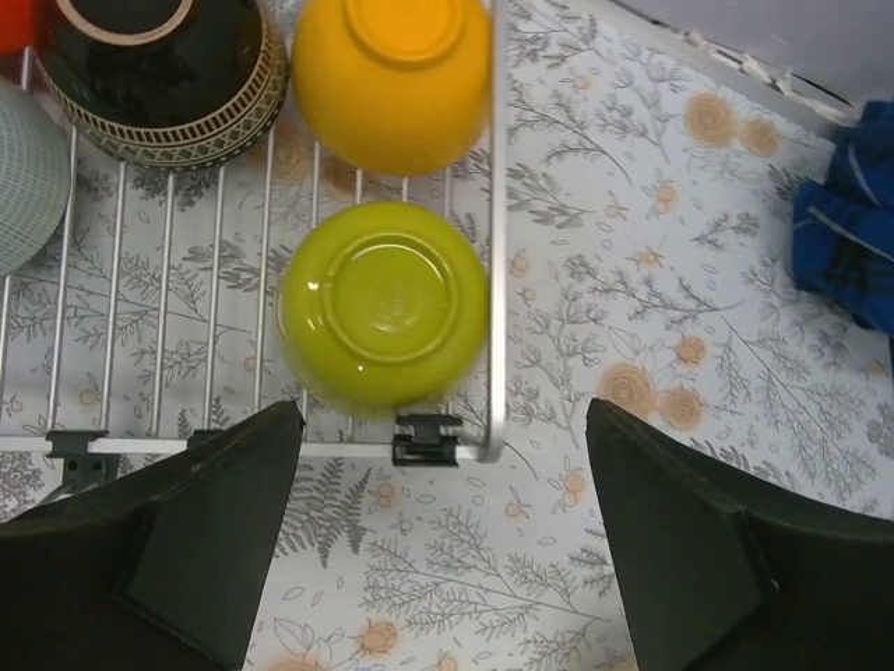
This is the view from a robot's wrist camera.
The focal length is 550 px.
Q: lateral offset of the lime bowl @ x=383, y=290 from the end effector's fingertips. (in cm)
left by 3 cm
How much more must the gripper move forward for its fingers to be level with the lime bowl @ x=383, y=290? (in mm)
87 mm
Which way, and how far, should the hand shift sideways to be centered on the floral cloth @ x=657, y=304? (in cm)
right by 14 cm
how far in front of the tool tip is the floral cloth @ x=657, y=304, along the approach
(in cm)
17 cm
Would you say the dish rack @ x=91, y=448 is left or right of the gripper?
left
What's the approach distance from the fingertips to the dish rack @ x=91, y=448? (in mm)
34 mm
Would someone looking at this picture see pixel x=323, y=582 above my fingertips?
no
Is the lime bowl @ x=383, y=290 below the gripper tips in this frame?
no
